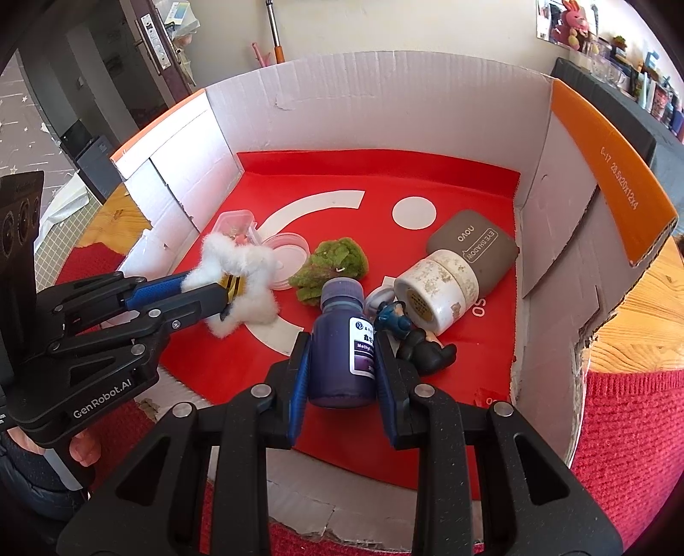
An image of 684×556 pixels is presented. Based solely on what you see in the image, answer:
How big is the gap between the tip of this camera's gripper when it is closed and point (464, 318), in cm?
6.9

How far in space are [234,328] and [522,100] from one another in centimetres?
23.4

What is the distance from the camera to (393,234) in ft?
0.584

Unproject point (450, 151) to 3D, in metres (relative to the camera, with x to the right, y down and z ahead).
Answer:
(0.080, -0.088, 0.165)

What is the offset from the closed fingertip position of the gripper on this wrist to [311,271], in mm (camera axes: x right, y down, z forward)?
(-17, -37, 15)

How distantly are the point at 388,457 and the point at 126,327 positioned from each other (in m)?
0.136

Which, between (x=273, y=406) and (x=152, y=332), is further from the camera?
(x=152, y=332)

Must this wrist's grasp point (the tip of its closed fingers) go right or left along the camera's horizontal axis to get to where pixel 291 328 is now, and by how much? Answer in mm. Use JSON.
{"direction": "left", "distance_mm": 30}

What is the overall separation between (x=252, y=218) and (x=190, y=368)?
12.3cm

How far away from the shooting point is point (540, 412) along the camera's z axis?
7.7 centimetres

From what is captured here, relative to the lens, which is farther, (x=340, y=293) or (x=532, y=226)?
(x=532, y=226)

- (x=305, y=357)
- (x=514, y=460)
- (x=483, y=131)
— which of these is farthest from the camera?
(x=483, y=131)

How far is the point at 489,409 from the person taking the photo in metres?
0.063

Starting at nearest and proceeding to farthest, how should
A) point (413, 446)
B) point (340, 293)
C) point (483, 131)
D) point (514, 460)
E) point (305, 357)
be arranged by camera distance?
point (514, 460)
point (413, 446)
point (305, 357)
point (340, 293)
point (483, 131)

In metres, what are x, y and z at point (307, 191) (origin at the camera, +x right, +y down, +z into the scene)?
(-0.028, -0.070, 0.220)

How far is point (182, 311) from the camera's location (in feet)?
0.403

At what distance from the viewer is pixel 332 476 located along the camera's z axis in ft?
0.305

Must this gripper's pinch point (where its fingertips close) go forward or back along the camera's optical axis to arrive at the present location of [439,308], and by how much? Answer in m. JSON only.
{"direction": "back", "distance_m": 0.018}

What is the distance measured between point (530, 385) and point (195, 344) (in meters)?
0.199

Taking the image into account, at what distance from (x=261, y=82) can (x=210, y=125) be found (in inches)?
2.75

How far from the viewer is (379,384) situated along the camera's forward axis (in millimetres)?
89

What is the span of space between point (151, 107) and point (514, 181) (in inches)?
171.21

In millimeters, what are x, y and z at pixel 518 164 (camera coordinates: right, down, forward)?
(127, -77, 144)

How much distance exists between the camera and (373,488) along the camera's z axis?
87 millimetres

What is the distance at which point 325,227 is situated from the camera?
0.193 meters

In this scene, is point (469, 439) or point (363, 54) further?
point (363, 54)

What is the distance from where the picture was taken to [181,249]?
0.209 meters
